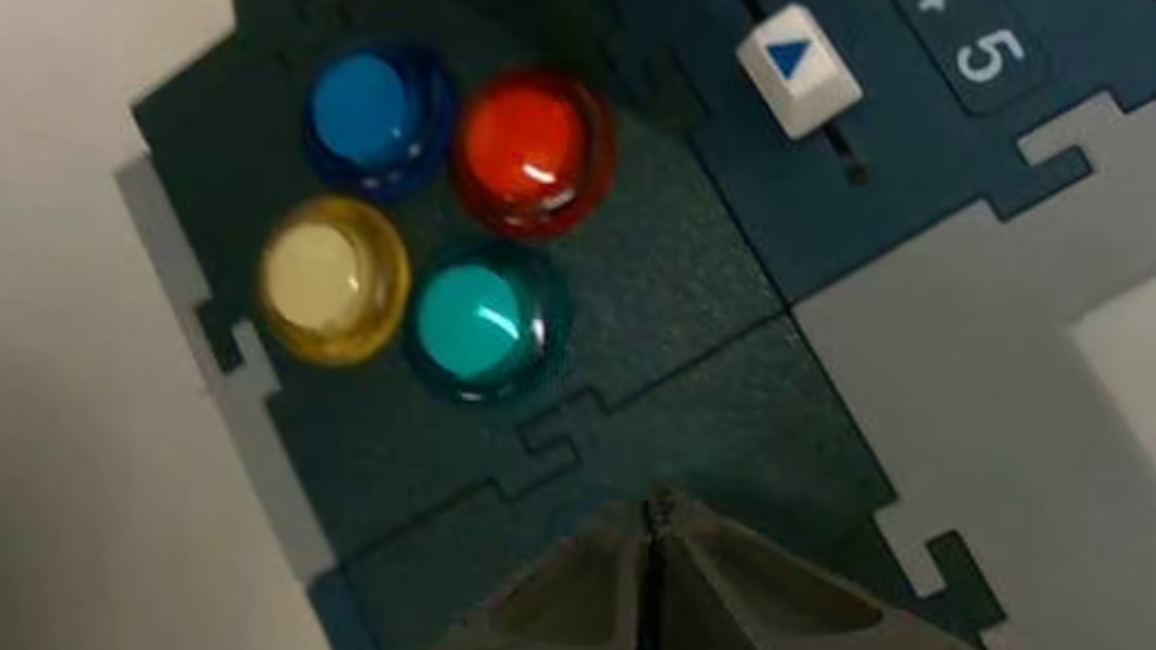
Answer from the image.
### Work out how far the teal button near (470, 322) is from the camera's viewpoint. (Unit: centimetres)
17.7

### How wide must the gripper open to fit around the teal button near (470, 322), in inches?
0.8

